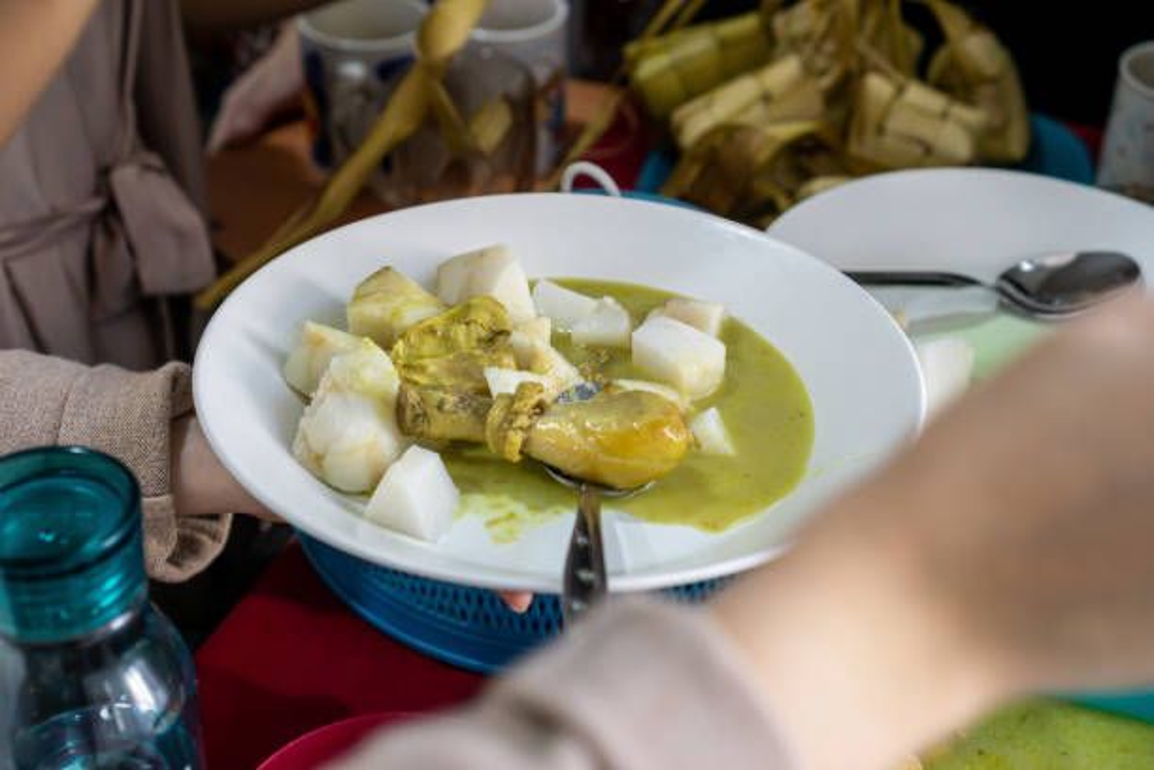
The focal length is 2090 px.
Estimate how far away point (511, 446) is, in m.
0.740
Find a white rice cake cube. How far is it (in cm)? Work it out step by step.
Location: (415, 497)
Opposite edges: (402, 531), (432, 451)
Apparent size = sqrt((432 - 402)**2 + (531 - 451)**2) = 85 px
Real size ~ 2.9 cm
Distance = focal length * real size / apparent size = 2090 * 2.9 / 85 = 71.3 cm
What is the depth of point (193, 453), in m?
0.790
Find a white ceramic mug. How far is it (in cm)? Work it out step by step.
Location: (1132, 127)
Opposite edges: (1126, 193), (1137, 44)
Apparent size = sqrt((1137 - 1126)**2 + (193 - 44)**2) = 149 px
Real size ~ 7.6 cm
Distance = focal length * real size / apparent size = 2090 * 7.6 / 149 = 106.6 cm
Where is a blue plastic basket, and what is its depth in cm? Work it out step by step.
Location: (449, 612)
Opposite edges: (325, 582), (713, 593)
Apparent size = sqrt((713 - 325)**2 + (593 - 582)**2) = 388 px
Real size ~ 14.7 cm
Distance = focal length * real size / apparent size = 2090 * 14.7 / 388 = 79.2 cm
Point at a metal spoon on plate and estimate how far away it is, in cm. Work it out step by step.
Location: (1032, 282)
Opposite edges: (851, 278), (1141, 282)
Apparent size = sqrt((1141 - 851)**2 + (282 - 278)**2) = 290 px
Real size ~ 13.3 cm
Distance = focal length * real size / apparent size = 2090 * 13.3 / 290 = 95.9 cm
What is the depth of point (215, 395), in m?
0.750
